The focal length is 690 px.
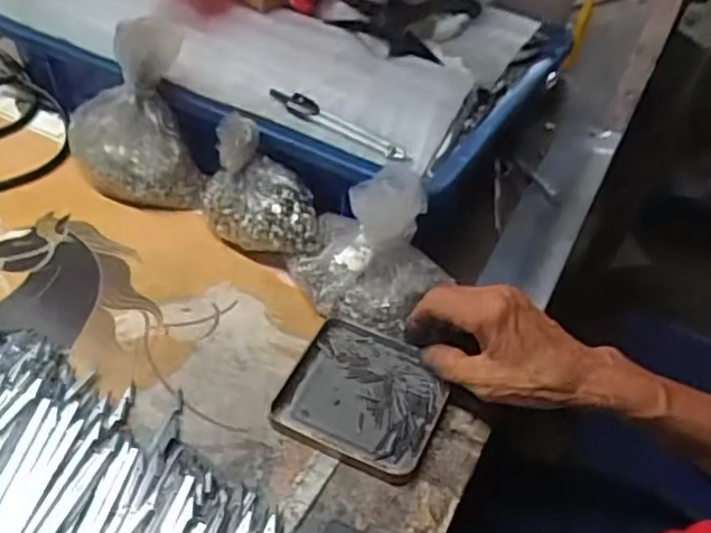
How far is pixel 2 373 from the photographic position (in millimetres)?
394

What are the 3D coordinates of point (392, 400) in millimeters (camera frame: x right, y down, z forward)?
(23, 88, 442)

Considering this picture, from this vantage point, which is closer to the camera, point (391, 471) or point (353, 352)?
point (391, 471)

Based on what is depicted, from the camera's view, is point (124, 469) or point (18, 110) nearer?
point (124, 469)

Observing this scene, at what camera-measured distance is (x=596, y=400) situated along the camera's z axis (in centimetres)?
40.0

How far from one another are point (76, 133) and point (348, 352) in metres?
0.29

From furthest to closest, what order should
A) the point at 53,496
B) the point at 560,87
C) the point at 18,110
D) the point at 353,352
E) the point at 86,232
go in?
the point at 560,87 > the point at 18,110 > the point at 86,232 > the point at 353,352 > the point at 53,496

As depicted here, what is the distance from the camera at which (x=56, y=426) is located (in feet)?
1.24

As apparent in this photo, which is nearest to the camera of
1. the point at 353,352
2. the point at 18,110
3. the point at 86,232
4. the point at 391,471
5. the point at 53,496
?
the point at 53,496

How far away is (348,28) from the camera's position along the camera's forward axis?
0.53 metres

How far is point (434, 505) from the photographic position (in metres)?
0.39

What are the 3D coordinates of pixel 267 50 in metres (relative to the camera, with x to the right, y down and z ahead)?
(-0.073, -0.166, 0.570)

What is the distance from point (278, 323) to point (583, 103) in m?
0.42

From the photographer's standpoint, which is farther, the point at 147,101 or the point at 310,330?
the point at 147,101

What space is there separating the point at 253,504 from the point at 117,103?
0.33 m

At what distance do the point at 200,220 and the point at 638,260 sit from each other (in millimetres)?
1296

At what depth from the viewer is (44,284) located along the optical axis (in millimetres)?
493

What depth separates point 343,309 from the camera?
0.48 meters

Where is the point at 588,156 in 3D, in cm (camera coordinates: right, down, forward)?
(19.9, -9.1, 64.5)

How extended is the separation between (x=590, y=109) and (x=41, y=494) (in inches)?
24.11

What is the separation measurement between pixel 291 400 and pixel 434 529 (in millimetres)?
119

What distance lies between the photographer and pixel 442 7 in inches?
23.09

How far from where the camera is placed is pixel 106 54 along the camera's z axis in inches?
22.76
